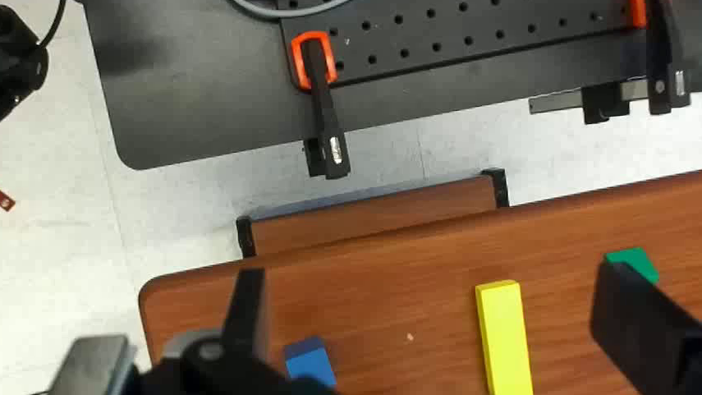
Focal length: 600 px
Work out whether the spot at pixel [230, 34] or the spot at pixel [479, 131] is the more distant one.
Answer: the spot at pixel [479, 131]
Depth-wise, the spot at pixel [69, 322] or the black clamped bench seen at [199, 89]: which comes first?
Answer: the black clamped bench seen at [199, 89]
Which is farther out, the spot at pixel [424, 107] or the spot at pixel [118, 233]?
Answer: the spot at pixel [118, 233]
Camera distance of the spot at pixel [329, 48]? Give it in inches.
Answer: 18.0 inches
Depth reading at the spot at pixel [250, 222]? Give it in inches.
Answer: 45.8 inches
How far apart are the black clamped bench seen at [199, 89] and the spot at pixel [250, 222] in real space, point to point? Give it in inches.
Answer: 28.2 inches
